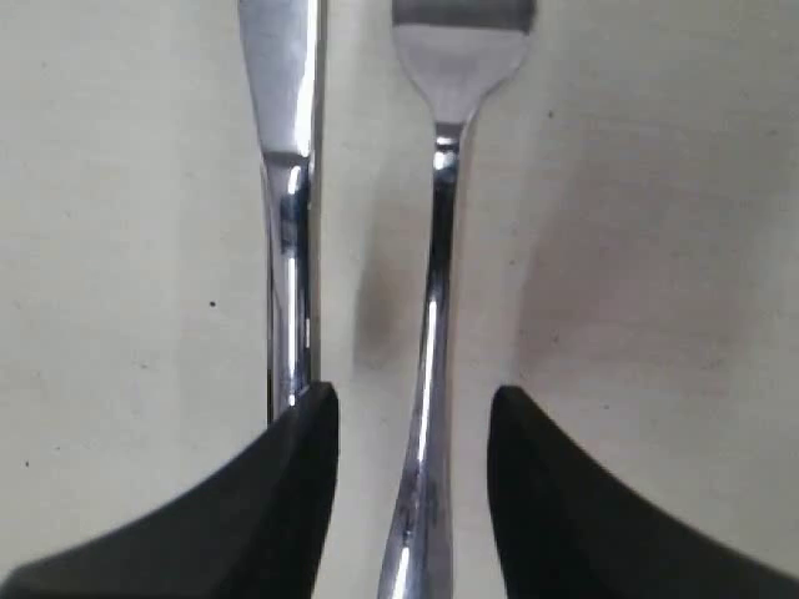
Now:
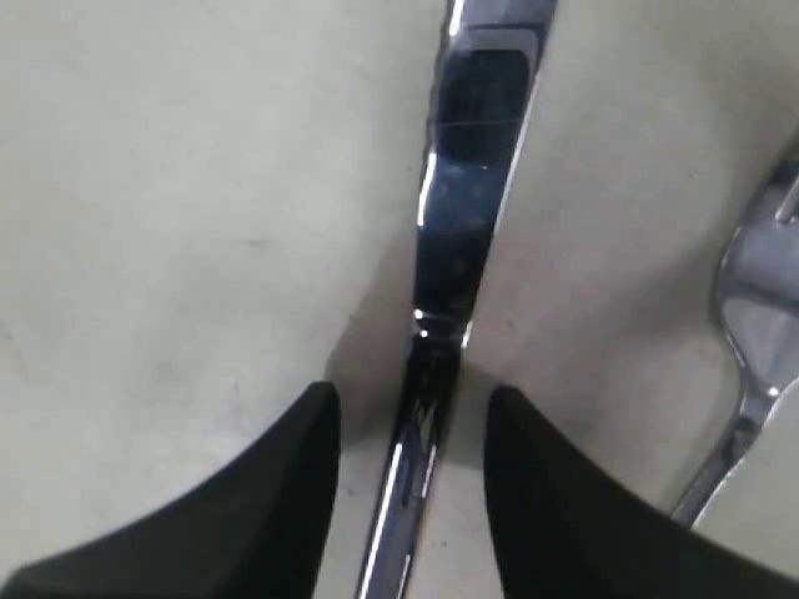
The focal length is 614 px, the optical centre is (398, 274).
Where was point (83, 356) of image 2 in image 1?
out of view
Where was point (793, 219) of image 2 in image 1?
out of view
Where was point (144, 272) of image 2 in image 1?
out of view
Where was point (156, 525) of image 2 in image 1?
on the gripper
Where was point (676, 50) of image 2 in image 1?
out of view
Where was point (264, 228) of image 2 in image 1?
out of view
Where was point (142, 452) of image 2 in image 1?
out of view
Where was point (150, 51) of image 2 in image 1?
out of view
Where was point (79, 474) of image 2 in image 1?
out of view
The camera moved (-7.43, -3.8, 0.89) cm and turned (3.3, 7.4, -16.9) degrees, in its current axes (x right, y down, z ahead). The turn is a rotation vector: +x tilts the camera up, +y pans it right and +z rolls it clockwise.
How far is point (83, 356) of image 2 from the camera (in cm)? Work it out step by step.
In image 1: out of view, so can't triangulate
Depth by eye ≈ 12.9 cm
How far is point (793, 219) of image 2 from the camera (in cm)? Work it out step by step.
In image 1: out of view, so can't triangulate
Depth by eye ≈ 10.4 cm
